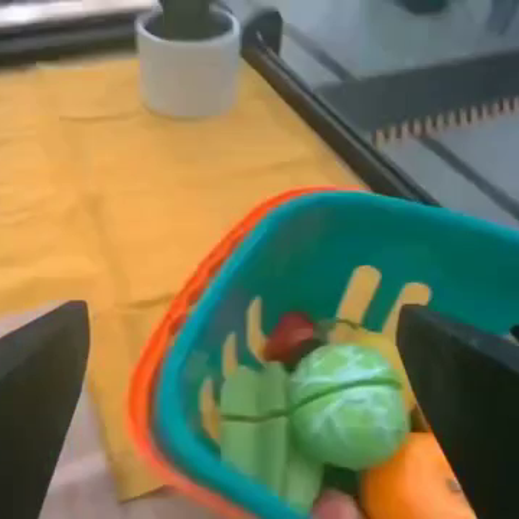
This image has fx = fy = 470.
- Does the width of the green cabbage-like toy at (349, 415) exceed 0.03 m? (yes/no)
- yes
